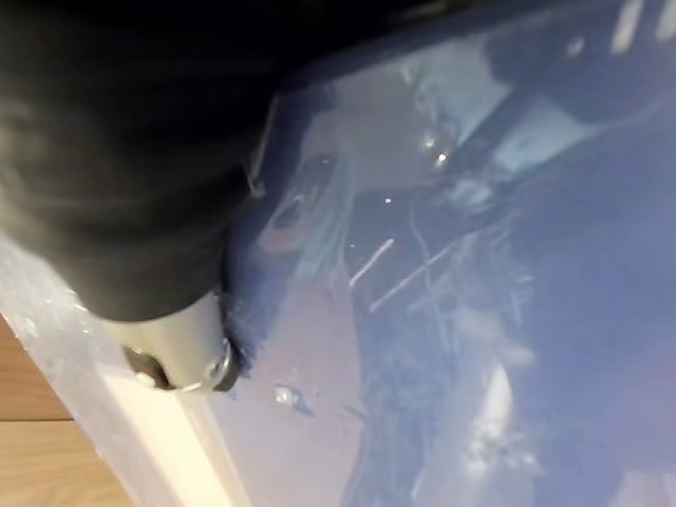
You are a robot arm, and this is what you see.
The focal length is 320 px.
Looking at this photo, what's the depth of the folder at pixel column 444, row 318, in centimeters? 7.7 cm
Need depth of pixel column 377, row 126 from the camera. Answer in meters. 0.063 m
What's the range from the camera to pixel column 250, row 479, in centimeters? 15.0 cm
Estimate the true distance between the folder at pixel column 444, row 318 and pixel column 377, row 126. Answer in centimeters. 4.6 cm
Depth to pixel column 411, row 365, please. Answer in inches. 3.4 in
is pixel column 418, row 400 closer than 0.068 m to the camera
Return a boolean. false
